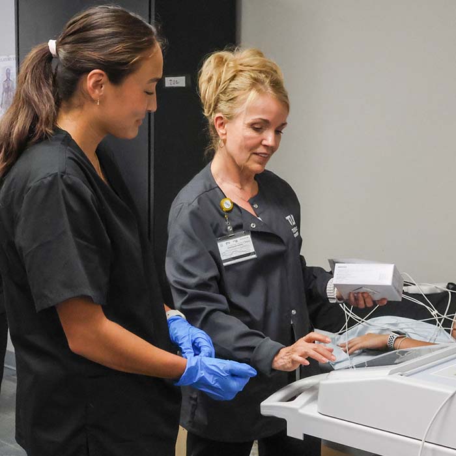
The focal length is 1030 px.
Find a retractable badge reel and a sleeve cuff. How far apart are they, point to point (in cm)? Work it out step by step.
Retractable badge reel: pixel (234, 240), depth ~ 203.3 cm
Sleeve cuff: pixel (265, 355), depth ~ 190.7 cm
Offset across the image ~ 21.9 cm
Depth offset = 203.3 - 190.7 = 12.6 cm
Straight-line distance = sqrt(offset across the image**2 + depth offset**2) = sqrt(21.9**2 + 12.6**2) = 25.3 cm
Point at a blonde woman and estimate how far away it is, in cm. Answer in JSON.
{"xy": [244, 260], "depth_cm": 203.4}
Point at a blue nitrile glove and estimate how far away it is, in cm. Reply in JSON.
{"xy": [216, 376], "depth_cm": 180.9}
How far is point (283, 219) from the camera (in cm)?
213.3
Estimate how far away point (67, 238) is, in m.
1.618
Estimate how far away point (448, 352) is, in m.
1.878
